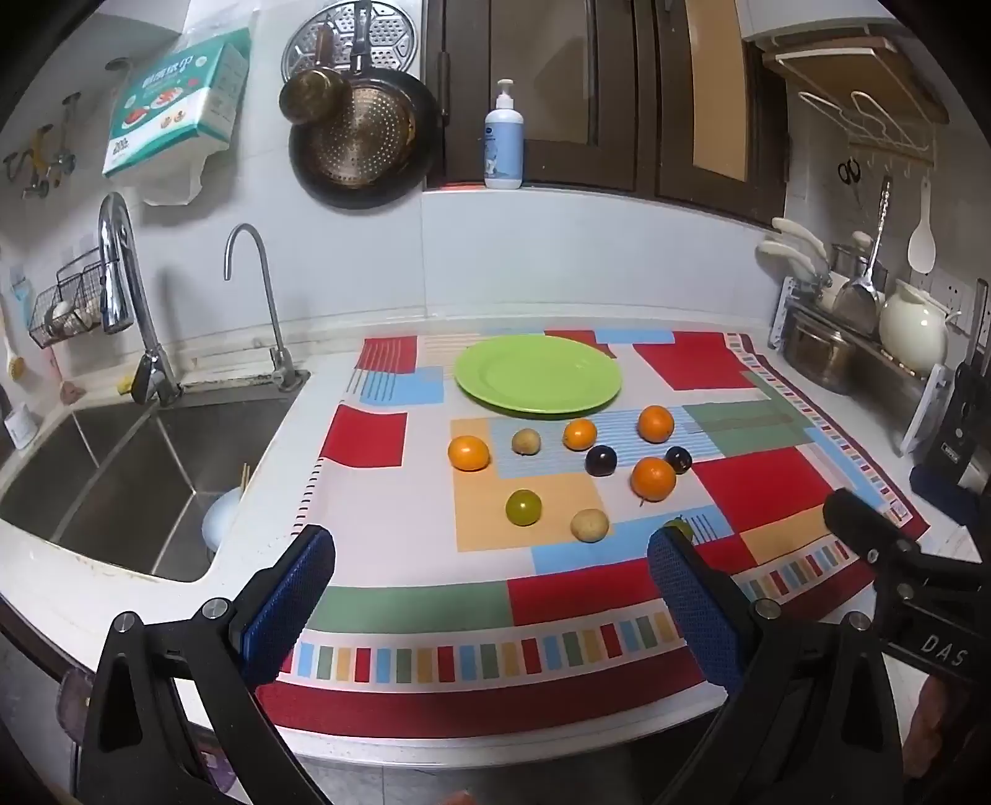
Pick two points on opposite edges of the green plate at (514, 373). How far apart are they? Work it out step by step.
Physical size ≈ 21.7 cm
Opposite edges: (454, 374), (620, 374)
Size in pixels = 620 - 454 = 166 px
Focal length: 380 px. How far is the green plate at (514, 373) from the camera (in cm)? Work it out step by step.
Distance = focal length × physical size / size in pixels = 380 × 21.7 / 166 = 49.7 cm
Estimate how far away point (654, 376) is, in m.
0.521
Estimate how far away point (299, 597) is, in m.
0.081
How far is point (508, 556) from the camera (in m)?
0.272
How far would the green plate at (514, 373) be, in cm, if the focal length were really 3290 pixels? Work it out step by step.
Distance = focal length × physical size / size in pixels = 3290 × 21.7 / 166 = 430.1 cm
